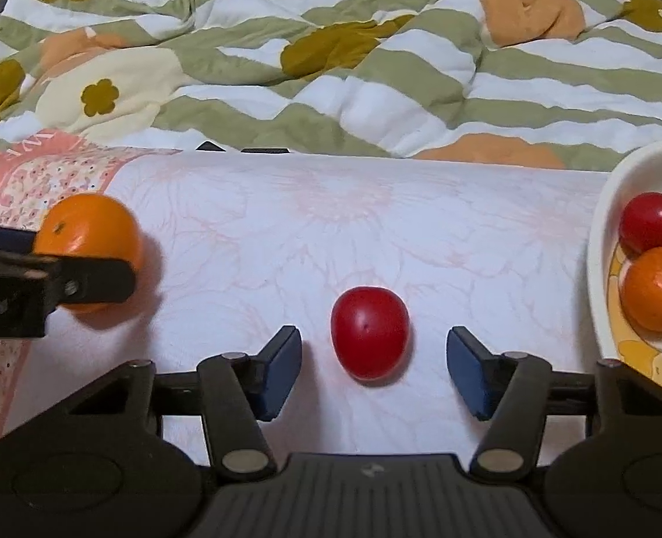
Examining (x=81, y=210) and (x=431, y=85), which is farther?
(x=431, y=85)

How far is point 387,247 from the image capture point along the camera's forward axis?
0.195 metres

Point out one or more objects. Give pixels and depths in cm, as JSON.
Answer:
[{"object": "rumpled flowered quilt", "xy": [365, 67], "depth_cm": 47.7}, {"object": "small red tomato-like fruit", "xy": [370, 332], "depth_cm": 15.3}, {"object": "cream bowl", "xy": [598, 247], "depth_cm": 14.4}]

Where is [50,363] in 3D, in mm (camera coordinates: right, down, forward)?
(-142, 50, 183)

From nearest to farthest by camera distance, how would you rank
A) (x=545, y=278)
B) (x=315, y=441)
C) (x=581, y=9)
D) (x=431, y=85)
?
1. (x=315, y=441)
2. (x=545, y=278)
3. (x=431, y=85)
4. (x=581, y=9)

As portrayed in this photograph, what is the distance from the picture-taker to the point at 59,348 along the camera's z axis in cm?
18.7

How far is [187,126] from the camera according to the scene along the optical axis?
1.745ft

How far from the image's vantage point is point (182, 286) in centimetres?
19.7

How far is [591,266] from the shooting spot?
0.463ft

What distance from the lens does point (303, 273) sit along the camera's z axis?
0.193m

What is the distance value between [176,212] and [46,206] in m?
0.106

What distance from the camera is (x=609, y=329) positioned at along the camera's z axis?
12.7cm

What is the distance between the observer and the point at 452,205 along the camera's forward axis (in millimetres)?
203

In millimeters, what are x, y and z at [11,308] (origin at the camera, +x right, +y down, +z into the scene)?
(-92, 13, 100)

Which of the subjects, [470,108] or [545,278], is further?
[470,108]

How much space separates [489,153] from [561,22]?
415 mm

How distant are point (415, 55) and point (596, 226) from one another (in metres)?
0.424

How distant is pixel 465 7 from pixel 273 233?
0.552 metres
